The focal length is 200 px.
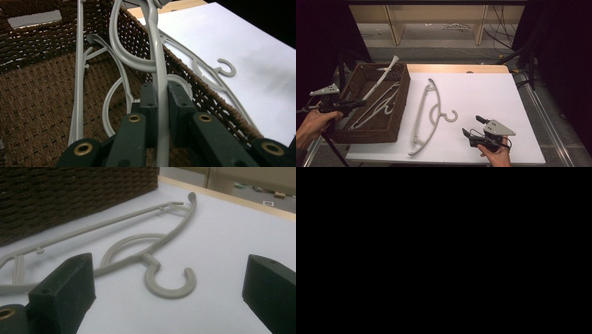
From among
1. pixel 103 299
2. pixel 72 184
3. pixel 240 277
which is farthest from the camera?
pixel 72 184

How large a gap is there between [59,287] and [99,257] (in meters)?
0.235

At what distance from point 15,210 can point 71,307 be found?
310 mm

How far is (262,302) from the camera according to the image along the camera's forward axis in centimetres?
8.7

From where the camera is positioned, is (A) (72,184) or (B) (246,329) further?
(A) (72,184)

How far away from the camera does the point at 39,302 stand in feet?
0.210

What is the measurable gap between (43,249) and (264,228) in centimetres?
37.2

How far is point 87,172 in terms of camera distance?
36.8 centimetres

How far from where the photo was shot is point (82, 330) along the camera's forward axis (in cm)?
20.2

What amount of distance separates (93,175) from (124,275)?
0.717 ft

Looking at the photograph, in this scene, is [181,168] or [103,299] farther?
[181,168]

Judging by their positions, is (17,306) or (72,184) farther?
(72,184)

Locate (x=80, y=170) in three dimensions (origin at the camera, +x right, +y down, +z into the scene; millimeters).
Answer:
(-120, -142, 357)

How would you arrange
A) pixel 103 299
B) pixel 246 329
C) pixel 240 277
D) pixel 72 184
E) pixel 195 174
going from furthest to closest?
1. pixel 195 174
2. pixel 72 184
3. pixel 240 277
4. pixel 103 299
5. pixel 246 329

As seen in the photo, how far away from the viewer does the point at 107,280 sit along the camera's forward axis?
25.9 cm

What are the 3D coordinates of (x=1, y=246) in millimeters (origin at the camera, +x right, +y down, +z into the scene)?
(-234, -7, 322)

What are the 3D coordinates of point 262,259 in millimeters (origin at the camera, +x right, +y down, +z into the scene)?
(52, 4, 91)

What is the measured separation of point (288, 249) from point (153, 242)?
21.3 cm

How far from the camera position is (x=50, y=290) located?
65mm

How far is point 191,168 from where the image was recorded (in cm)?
154.6

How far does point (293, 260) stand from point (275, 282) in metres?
0.265

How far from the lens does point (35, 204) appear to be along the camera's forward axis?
33.0 cm

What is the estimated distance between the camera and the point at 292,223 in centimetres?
37.9
